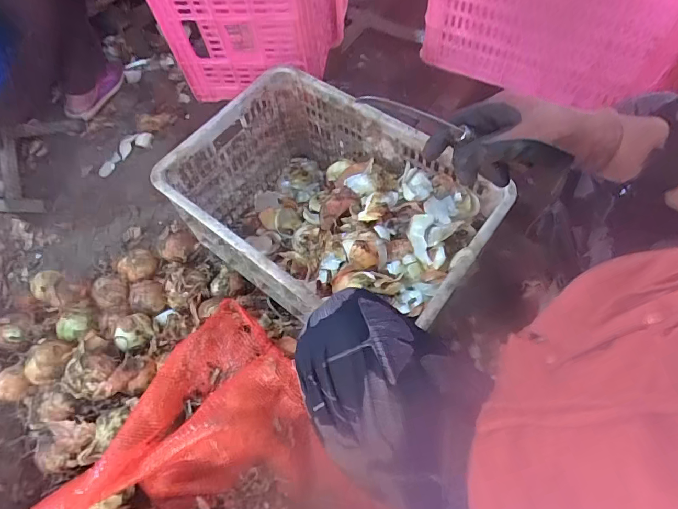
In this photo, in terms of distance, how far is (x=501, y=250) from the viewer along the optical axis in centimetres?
84.5

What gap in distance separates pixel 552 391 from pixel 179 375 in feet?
1.93

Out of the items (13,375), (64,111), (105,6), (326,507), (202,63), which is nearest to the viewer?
(326,507)

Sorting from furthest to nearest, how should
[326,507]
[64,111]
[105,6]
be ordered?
1. [105,6]
2. [64,111]
3. [326,507]

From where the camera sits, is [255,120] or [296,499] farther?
[255,120]

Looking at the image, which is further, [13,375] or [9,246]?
[9,246]

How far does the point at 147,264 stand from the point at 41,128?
566 mm

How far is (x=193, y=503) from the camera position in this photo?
2.287 ft

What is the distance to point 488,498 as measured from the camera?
0.27 m

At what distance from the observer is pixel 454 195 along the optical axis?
69.9 cm

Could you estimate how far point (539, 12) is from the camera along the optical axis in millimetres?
780

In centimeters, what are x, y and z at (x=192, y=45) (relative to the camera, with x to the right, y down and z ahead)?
(-31.0, -44.3, 86.4)

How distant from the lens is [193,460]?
0.67 metres

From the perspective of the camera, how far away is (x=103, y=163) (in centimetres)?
107.1

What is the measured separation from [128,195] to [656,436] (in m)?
1.10

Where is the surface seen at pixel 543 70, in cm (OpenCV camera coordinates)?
(42.7, -38.3, 84.9)

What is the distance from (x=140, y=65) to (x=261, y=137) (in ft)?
2.52

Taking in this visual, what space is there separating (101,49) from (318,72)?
713mm

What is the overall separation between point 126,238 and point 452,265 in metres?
0.76

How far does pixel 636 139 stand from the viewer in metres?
0.36

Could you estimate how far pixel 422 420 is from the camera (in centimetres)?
35.6

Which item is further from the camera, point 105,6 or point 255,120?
point 105,6

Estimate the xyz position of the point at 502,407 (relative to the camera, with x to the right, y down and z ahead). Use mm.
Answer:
(116, 108, 289)
